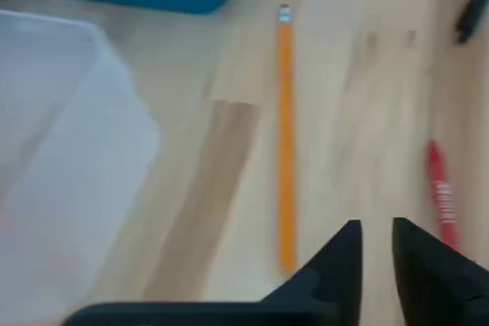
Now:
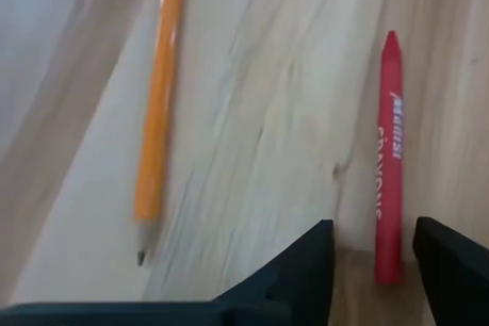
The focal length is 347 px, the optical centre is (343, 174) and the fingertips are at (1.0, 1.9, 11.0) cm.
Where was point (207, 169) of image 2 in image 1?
[325, 234]
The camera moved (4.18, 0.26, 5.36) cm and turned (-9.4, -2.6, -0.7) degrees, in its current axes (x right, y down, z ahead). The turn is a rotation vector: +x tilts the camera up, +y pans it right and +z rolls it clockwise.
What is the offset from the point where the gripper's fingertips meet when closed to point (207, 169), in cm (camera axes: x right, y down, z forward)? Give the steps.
In image 1: (325, 234)
Lens distortion: small
Without the rotation = (325, 234) rotated by (9.4, 2.6, 0.7) degrees = (341, 176)
Disparity in x = 341 - 207 = 134 px
Pixels from centre = 341 - 343 = -2 px
Depth = (focal length * move right - pixels from centre * move ahead) / disparity = (347 * 4.18 - (-2) * 5.36) / 134 = (1450.46 - (-10.72)) / 134 = 1461.18 / 134 = 10.9 cm
Right of the camera = (x - centre x) * depth / focal length = (207 - 343) * 10.9 / 347 = -4.3 cm
Down from the camera = (y - centre y) * depth / focal length = (169 - 174) * 10.9 / 347 = -0.2 cm
From the fingertips = (right, down, depth) - fingertips = (-4.3, -0.2, 10.9) - (1.0, 1.9, 11.0) = (-5.3, -2.1, -0.1) cm
Would closing now pinch that exact spot? no
